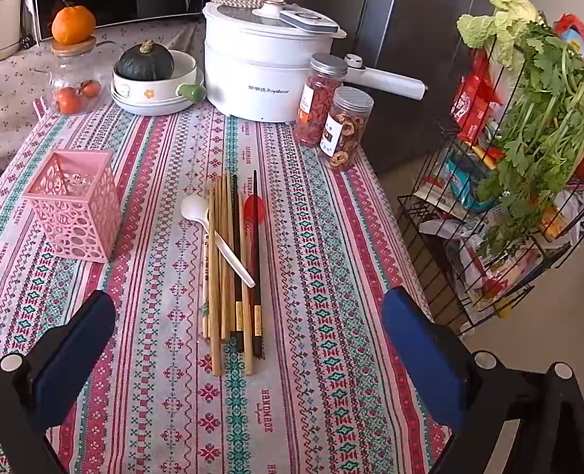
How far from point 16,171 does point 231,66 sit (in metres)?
0.375

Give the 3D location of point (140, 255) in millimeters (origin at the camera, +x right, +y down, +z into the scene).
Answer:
(-164, 23, 329)

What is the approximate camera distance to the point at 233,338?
294 mm

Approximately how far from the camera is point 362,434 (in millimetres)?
251

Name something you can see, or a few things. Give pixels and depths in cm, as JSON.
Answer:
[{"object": "orange", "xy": [73, 26], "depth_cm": 35.8}]

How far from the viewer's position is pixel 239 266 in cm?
32.4

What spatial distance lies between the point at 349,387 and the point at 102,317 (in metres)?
0.249

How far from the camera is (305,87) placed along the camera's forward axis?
45.6 cm

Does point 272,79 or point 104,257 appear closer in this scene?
point 104,257

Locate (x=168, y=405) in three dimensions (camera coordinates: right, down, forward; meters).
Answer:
(-0.100, 0.148, 0.239)

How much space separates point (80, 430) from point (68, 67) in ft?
1.777

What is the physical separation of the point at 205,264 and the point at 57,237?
16.3 centimetres

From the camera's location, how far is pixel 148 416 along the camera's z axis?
22.7cm

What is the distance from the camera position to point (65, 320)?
0.257 meters

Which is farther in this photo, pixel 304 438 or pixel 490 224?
pixel 490 224

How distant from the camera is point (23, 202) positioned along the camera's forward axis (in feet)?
1.052

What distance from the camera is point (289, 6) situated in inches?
19.57

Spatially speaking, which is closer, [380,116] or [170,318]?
[170,318]
